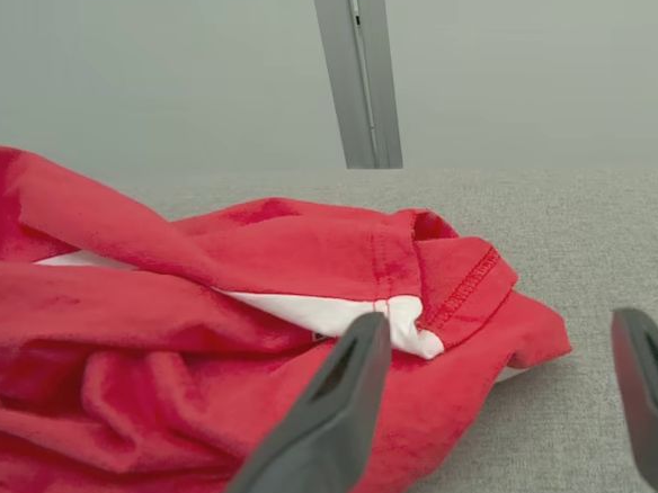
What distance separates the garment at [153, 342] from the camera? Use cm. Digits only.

20.6

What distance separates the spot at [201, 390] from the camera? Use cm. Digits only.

20.4

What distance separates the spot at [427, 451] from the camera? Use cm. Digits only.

16.4

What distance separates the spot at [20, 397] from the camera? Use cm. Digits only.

21.0

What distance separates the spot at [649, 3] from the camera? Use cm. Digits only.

55.8

